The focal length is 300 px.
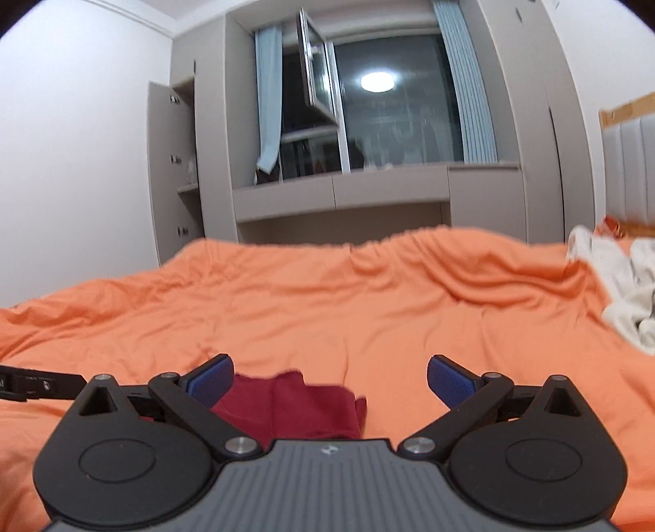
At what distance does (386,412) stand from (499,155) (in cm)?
200.9

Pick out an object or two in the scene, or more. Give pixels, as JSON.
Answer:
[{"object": "dark window", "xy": [389, 102]}]

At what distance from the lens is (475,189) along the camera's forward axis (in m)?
1.484

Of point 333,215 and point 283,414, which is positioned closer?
point 283,414

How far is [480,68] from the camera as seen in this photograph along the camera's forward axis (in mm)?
1571

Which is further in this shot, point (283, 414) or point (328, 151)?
point (328, 151)

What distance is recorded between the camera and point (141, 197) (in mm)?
1685

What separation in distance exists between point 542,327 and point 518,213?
1.319 meters

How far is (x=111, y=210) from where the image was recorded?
57.73 inches

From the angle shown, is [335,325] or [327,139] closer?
[335,325]

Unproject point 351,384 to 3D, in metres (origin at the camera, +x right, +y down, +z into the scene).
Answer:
(0.027, 0.136, 0.409)

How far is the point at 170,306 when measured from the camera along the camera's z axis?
0.852 m

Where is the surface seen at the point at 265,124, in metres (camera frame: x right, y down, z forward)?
(-0.491, -1.210, 2.033)

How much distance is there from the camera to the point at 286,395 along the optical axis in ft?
1.173

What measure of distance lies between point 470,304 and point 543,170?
1322 millimetres

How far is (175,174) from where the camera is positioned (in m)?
1.944

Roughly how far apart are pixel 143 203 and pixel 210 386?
6.850 ft

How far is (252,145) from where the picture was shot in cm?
204.9
